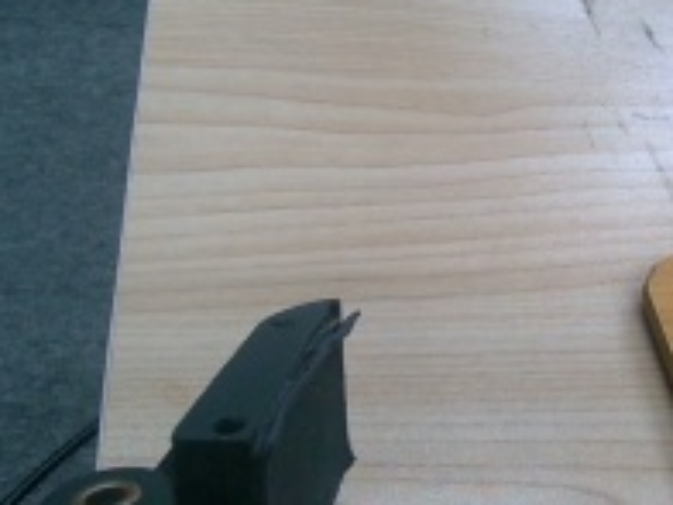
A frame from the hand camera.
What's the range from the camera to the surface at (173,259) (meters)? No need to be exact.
around 0.18m
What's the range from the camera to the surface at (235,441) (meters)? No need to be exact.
around 0.06m
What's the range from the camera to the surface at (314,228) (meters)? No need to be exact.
around 0.19m
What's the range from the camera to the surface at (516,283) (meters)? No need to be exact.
around 0.18m
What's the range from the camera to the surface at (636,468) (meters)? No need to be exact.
around 0.15m
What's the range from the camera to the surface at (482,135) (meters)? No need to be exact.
around 0.22m
